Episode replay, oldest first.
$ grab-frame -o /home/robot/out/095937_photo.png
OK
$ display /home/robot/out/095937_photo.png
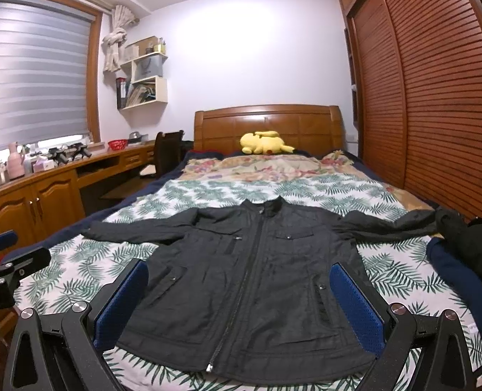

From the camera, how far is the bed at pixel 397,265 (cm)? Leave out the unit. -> 40.5
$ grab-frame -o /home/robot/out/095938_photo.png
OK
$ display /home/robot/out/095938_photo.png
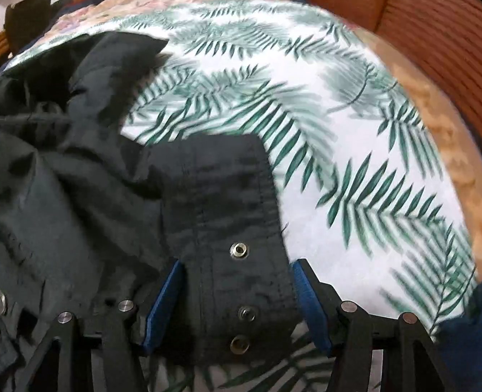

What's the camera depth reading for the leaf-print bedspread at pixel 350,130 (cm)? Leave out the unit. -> 16.0
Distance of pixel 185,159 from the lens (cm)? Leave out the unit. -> 12.5
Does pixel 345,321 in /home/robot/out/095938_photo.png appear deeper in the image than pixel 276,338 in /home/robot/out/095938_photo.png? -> no
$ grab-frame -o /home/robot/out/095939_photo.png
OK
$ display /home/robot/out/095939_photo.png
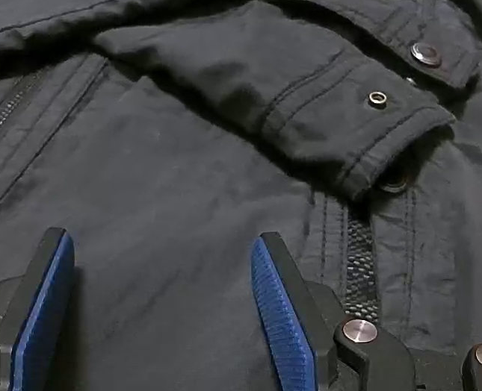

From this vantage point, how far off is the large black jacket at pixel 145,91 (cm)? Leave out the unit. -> 18.1
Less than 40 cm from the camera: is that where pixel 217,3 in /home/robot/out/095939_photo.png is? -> yes
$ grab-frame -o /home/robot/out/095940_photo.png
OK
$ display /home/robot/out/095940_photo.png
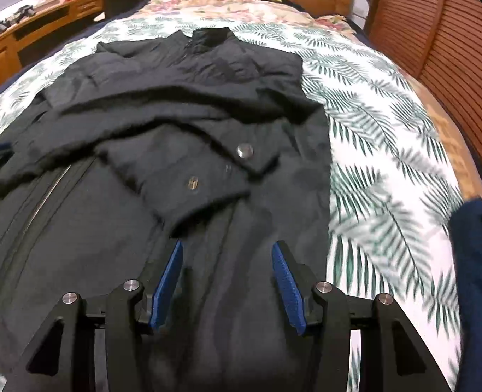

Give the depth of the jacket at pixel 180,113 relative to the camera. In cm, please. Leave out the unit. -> 20.9
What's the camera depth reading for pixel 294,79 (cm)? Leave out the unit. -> 28.2
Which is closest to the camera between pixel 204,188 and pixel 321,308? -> pixel 321,308
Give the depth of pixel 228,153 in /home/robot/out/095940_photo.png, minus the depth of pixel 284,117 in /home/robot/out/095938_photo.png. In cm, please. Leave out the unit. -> 2.6
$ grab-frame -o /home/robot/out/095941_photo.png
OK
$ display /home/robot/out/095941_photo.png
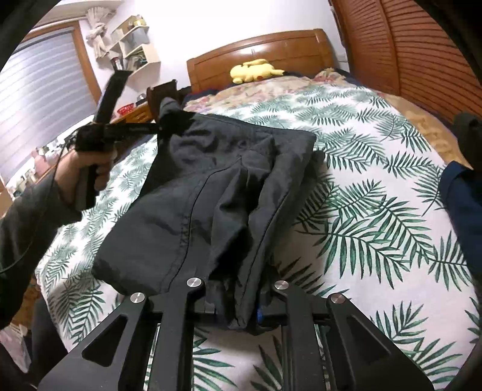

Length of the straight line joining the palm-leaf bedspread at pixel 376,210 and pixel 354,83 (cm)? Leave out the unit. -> 109.8
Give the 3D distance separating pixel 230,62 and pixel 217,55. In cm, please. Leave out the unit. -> 17.1
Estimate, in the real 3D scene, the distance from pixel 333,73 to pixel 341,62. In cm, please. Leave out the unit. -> 45.8
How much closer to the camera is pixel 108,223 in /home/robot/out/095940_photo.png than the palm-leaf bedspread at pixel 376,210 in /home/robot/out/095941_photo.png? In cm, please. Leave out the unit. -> 4.7
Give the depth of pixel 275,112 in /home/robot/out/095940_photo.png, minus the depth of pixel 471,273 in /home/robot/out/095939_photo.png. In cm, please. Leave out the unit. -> 10.5
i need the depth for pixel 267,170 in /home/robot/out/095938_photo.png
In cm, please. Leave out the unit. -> 13.7
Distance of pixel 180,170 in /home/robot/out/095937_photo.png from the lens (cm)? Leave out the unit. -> 169.3
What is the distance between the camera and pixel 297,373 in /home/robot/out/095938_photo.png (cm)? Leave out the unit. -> 8.4
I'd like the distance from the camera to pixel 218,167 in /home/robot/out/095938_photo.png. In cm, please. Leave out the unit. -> 12.5
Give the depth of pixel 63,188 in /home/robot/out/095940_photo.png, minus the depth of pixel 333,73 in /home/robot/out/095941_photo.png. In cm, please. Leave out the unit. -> -88.3
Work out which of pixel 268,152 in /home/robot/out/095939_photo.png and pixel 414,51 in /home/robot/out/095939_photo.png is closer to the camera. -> pixel 268,152 in /home/robot/out/095939_photo.png
